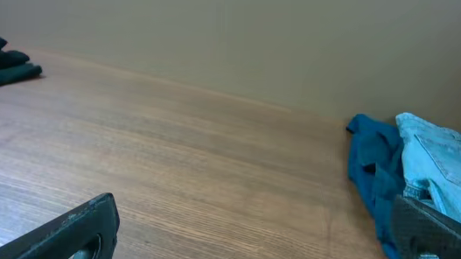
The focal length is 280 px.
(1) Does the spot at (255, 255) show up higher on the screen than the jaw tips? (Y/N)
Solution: N
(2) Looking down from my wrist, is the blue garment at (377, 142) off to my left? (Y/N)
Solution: N
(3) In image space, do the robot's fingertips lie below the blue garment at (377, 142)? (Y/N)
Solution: Y
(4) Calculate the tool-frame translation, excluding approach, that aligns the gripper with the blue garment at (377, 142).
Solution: right: 190 mm, down: 178 mm
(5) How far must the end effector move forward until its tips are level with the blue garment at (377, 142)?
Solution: approx. 327 mm
